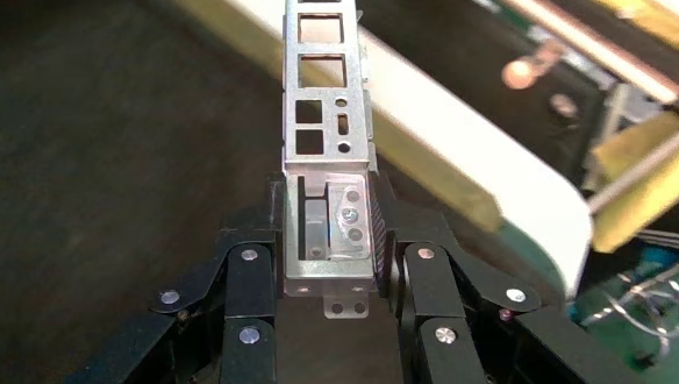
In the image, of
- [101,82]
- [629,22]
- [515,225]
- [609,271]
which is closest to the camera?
[101,82]

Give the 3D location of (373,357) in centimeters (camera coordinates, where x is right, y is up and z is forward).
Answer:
(1.9, -9.7, 29.9)

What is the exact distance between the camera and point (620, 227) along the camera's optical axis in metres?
0.98

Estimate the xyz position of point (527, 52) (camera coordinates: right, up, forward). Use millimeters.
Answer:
(551, 412, 1538)

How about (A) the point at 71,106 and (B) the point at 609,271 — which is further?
(B) the point at 609,271

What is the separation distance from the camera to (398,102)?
0.48m

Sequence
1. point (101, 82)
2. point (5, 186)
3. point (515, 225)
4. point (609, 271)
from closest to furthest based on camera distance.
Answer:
point (5, 186) → point (101, 82) → point (515, 225) → point (609, 271)

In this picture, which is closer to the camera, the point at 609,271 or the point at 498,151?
the point at 498,151

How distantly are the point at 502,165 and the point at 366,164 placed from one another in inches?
14.84

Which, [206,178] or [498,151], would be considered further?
[498,151]

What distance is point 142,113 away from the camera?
32.7cm

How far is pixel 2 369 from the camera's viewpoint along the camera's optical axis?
215 mm

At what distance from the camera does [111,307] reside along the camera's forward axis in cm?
24.9

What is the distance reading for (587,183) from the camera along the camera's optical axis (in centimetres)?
115.2

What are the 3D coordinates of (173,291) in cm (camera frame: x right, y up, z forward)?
(-3.6, -2.2, 10.8)

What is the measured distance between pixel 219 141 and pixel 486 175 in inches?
10.45

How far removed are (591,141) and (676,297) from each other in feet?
2.29

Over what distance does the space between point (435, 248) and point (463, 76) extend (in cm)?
128.6

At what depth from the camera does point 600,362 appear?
94 mm

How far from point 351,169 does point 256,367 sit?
0.09 meters

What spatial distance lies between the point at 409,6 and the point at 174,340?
146.2 centimetres

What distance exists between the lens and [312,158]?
16.2cm

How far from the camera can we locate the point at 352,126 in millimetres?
170
